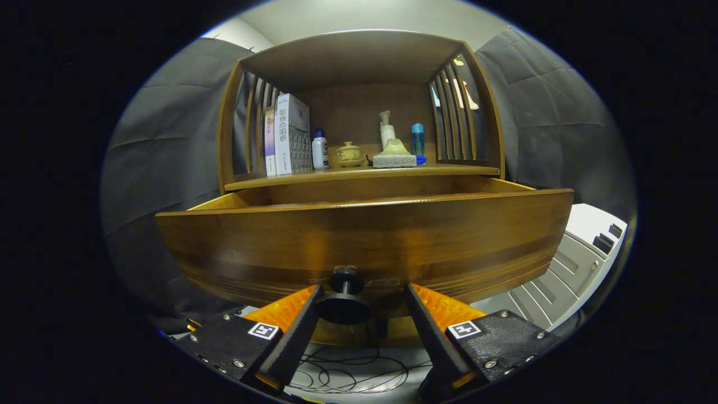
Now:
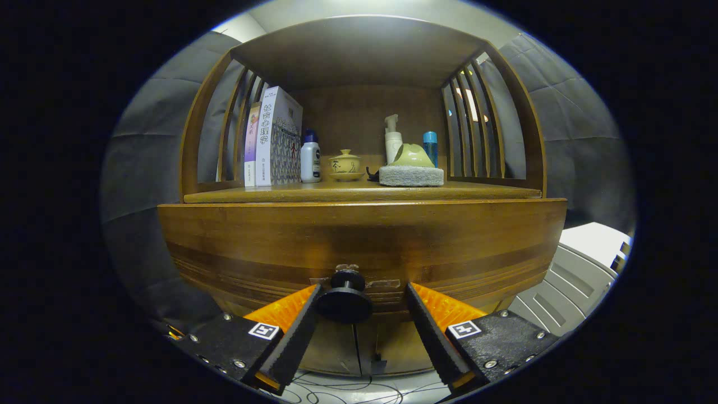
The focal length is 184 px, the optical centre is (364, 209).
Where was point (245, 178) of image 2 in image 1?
[267, 169]
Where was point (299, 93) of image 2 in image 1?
[304, 94]
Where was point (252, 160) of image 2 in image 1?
[272, 154]
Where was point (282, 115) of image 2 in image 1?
[295, 117]
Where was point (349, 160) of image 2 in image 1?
[351, 150]
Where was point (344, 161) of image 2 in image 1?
[347, 151]
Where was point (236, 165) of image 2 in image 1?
[259, 159]
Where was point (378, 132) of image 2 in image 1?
[375, 125]
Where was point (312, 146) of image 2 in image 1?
[320, 140]
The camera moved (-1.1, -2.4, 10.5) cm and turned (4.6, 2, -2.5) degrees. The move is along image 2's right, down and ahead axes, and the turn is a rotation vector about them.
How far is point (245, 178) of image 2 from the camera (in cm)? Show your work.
In image 1: (267, 169)
Lens distortion: too large to triangulate
Depth by eye ≈ 35.3 cm
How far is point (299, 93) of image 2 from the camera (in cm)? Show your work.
In image 1: (304, 94)
Lens distortion: too large to triangulate
Depth by eye ≈ 46.8 cm
